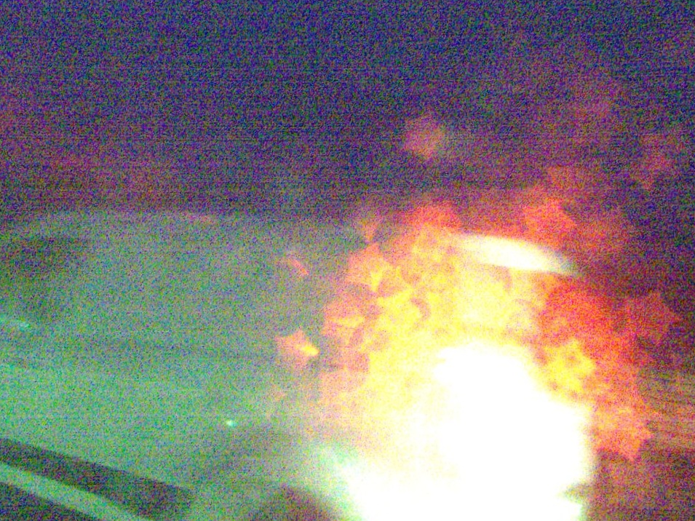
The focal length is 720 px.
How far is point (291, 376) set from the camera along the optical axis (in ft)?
9.61

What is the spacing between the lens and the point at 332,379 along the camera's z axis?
2840 mm

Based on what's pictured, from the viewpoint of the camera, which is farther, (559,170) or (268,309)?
(268,309)

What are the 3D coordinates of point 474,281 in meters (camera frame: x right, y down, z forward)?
(0.46, 0.08, 2.72)

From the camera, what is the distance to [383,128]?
2.88 metres

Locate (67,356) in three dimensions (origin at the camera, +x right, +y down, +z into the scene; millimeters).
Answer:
(-1409, 462, 3481)

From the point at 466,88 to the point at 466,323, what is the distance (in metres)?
0.81

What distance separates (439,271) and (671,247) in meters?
0.77

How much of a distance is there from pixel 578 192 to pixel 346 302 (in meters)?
0.95

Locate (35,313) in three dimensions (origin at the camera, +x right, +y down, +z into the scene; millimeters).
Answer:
(-1664, 270, 3674)

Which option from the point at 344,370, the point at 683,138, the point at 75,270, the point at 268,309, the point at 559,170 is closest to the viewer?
the point at 683,138

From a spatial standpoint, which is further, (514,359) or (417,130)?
(417,130)

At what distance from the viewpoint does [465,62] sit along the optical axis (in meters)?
2.72

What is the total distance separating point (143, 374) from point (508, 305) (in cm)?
165

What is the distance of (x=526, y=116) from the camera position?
8.80ft

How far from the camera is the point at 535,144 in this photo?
267cm

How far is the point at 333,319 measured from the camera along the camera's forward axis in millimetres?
2917

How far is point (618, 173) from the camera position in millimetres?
2510

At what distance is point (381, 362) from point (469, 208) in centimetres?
66

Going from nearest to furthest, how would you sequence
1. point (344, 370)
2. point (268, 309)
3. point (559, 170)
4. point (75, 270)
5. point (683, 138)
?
point (683, 138) → point (559, 170) → point (344, 370) → point (268, 309) → point (75, 270)

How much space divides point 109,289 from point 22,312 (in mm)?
627

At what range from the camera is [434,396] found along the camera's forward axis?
2.65m
